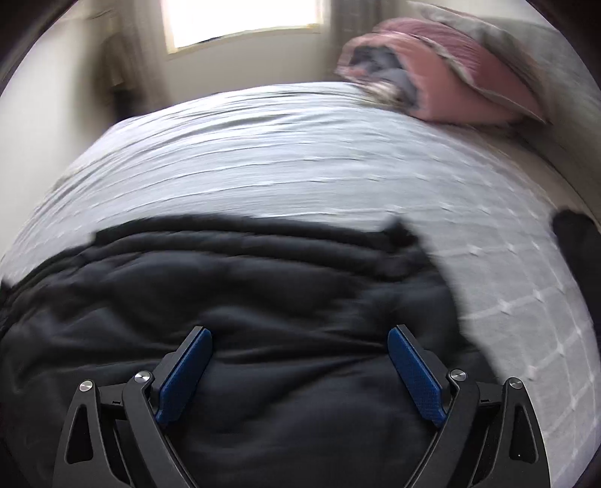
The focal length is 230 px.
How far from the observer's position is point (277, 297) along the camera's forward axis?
14.4 cm

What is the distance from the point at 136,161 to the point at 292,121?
343 millimetres

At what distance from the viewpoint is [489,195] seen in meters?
0.255

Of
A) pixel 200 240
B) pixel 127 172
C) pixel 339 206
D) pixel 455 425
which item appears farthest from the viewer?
pixel 127 172

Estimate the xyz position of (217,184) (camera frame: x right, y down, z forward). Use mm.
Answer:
(-108, -95, 272)

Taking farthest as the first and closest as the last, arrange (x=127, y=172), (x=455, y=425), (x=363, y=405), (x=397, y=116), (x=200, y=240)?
(x=397, y=116) → (x=127, y=172) → (x=200, y=240) → (x=363, y=405) → (x=455, y=425)

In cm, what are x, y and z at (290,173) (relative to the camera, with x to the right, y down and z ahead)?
(-1.3, -10.9, 28.0)

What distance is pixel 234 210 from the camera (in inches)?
9.25

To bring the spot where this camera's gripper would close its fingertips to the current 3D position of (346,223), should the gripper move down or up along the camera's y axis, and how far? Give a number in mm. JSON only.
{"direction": "up", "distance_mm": 70}

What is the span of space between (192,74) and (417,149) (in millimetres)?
2134

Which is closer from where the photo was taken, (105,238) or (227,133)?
(105,238)

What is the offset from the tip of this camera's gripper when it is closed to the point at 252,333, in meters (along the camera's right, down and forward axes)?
(-0.029, 0.006, -0.005)

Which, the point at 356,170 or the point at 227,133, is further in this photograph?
the point at 227,133

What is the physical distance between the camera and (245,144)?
349mm

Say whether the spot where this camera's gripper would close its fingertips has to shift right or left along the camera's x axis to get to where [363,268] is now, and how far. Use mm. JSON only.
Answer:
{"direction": "right", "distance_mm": 45}

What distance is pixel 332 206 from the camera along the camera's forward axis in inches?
9.17

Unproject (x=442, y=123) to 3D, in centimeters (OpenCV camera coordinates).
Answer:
(39.5, -37.9, 47.4)

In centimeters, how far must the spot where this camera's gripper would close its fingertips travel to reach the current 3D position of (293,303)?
1.7

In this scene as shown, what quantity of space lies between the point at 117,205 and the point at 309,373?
35.3 centimetres

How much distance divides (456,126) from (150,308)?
30.88 inches

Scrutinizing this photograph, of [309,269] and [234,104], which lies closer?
[309,269]

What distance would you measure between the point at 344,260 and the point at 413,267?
59 millimetres

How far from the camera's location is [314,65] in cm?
149.9

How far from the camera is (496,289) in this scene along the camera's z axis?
0.156m

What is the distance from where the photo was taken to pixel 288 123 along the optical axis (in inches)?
16.21

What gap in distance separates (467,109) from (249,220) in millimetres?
701

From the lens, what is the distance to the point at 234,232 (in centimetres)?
19.3
